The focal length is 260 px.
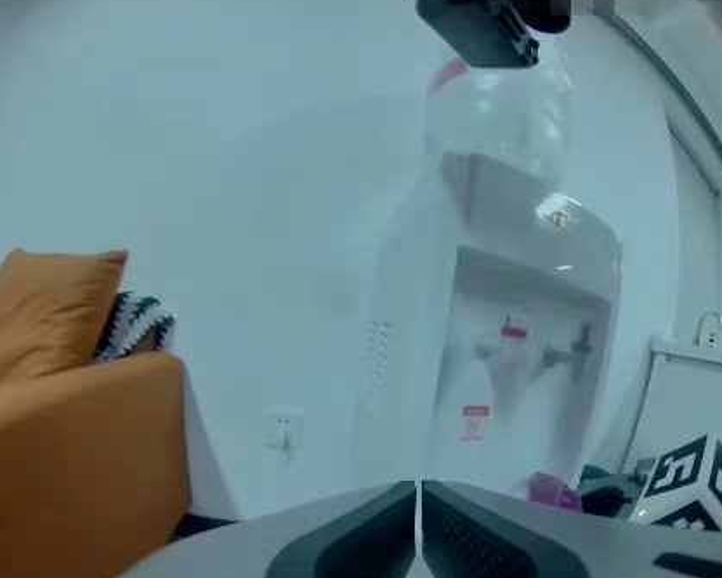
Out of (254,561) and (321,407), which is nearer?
(254,561)

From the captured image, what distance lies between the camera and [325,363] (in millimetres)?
545

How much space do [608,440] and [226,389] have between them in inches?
52.00

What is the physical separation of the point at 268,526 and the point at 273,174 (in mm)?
603

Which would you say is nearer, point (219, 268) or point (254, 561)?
point (254, 561)

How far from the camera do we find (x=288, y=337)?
545mm

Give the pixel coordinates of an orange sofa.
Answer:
(25, 426)

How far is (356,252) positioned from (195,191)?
0.379 metres

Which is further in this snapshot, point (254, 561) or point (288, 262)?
point (288, 262)

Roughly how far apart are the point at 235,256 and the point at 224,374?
0.250 metres

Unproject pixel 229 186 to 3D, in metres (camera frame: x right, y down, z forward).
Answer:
(-0.279, -0.222, 0.550)

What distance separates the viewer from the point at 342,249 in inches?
21.84

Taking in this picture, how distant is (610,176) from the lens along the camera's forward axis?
2.142ft

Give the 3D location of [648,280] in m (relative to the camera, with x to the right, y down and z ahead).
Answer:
(1.091, -0.105, 0.666)

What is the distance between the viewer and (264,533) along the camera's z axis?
5.7 centimetres

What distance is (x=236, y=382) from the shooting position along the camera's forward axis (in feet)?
1.764

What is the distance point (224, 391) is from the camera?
536 millimetres

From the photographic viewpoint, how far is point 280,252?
0.551 metres
